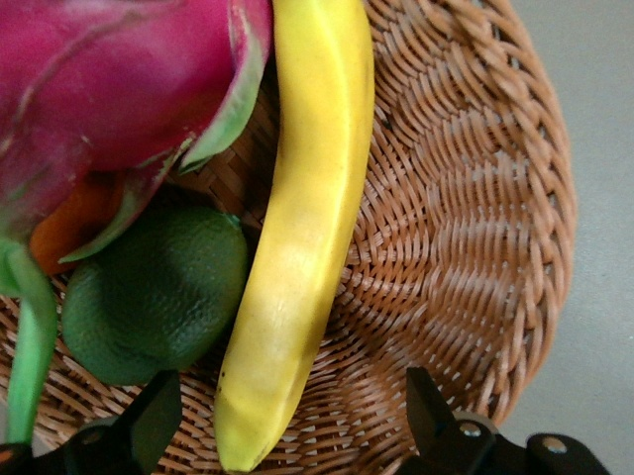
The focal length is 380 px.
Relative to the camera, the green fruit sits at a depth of 14.0 cm.
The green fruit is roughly 5.4 cm across.
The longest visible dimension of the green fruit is 8.0 cm.
